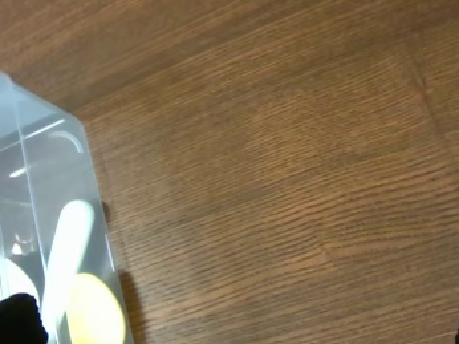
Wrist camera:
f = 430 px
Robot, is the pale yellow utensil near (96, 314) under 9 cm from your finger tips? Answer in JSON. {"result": false}
